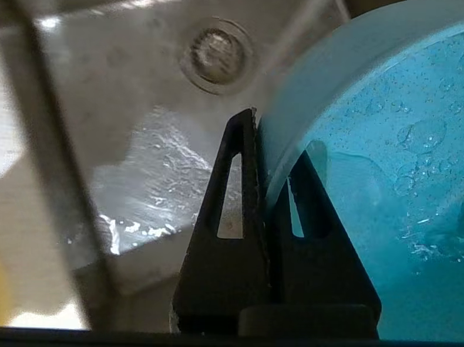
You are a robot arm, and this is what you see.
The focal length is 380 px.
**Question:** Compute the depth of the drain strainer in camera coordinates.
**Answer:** 57.3 centimetres

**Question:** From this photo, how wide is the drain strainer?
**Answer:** 10.7 centimetres

